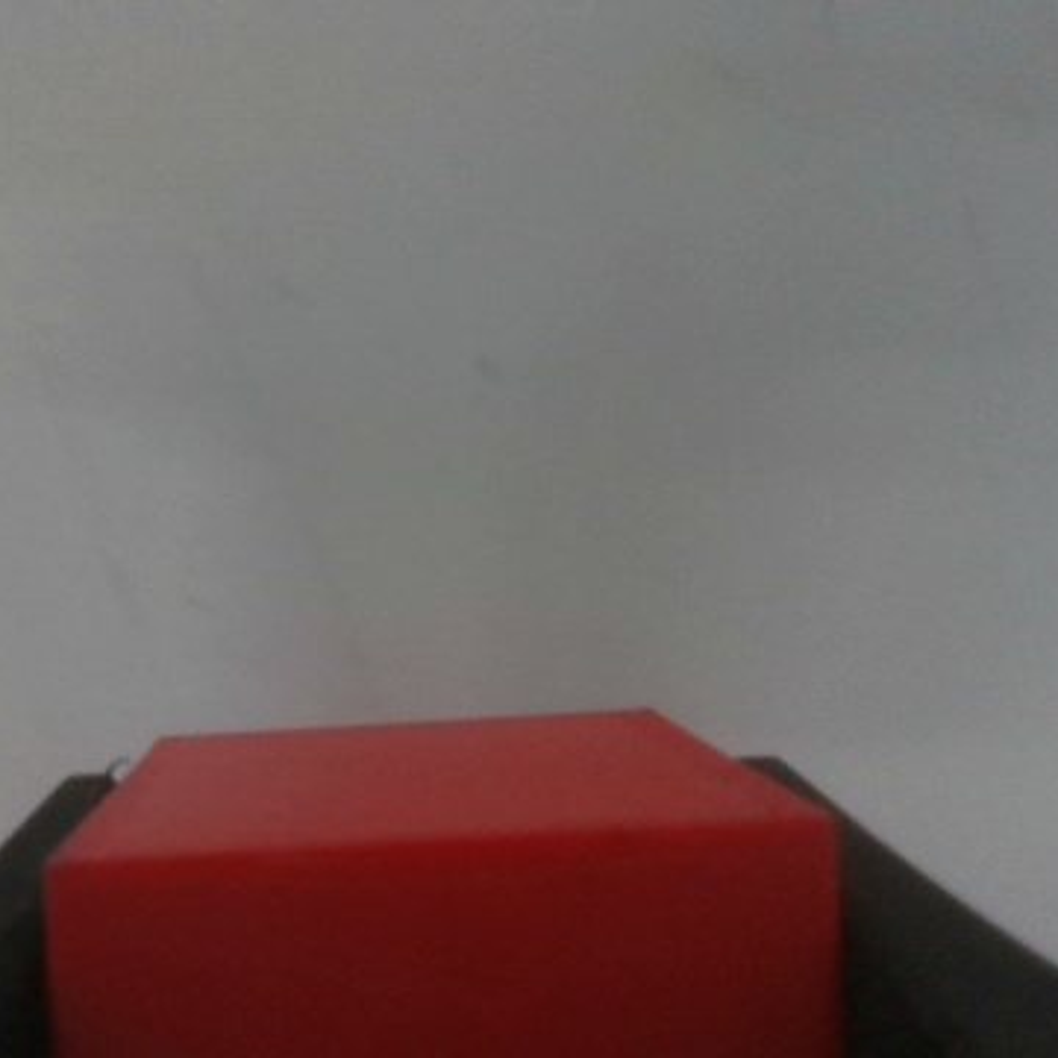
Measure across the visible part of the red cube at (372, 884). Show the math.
True size ≈ 5.5 cm
Endpoints: (48, 884), (836, 884)
Size in the image = 836 − 48 = 788 px
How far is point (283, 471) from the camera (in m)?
0.183
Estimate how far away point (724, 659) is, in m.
0.188
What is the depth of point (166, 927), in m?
0.101
